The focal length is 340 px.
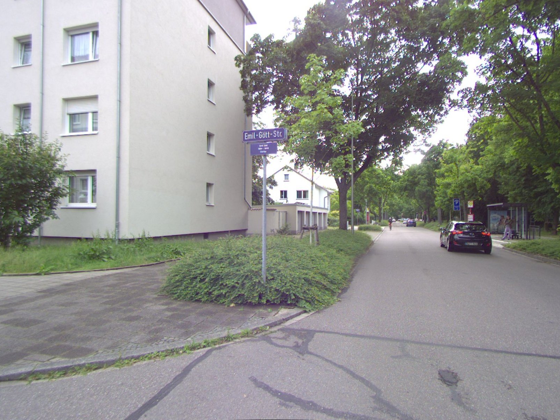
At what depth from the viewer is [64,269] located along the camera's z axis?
8.55 metres

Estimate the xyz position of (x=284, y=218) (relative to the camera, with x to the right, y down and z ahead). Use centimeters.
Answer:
(38, 73, 2935)

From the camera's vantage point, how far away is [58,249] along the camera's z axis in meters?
9.76

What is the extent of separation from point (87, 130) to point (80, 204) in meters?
2.81

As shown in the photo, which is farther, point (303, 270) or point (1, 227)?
point (1, 227)

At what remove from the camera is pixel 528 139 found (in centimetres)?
1568

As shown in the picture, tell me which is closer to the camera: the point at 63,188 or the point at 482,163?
the point at 63,188

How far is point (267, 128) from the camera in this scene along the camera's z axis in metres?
5.90

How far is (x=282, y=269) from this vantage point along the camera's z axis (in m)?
6.37

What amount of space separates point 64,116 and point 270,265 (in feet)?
40.0

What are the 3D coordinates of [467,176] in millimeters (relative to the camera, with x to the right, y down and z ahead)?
(18036, -3062, 33330)

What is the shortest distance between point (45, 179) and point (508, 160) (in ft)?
115

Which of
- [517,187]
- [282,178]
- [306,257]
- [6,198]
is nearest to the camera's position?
[306,257]

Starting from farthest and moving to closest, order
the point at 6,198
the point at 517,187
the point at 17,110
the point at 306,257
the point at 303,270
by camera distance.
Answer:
1. the point at 517,187
2. the point at 17,110
3. the point at 6,198
4. the point at 306,257
5. the point at 303,270

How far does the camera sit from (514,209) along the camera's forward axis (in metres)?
26.9

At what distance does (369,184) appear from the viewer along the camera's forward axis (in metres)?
42.6

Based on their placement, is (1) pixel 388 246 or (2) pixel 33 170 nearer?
(2) pixel 33 170

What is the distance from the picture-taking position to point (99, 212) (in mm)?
13097

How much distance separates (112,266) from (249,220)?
1540 cm

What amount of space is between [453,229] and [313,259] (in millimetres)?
10684

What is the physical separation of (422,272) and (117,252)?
8.95 meters

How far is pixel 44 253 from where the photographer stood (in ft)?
29.6

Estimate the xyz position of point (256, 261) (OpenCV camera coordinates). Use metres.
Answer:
(-0.46, 0.96, 6.61)
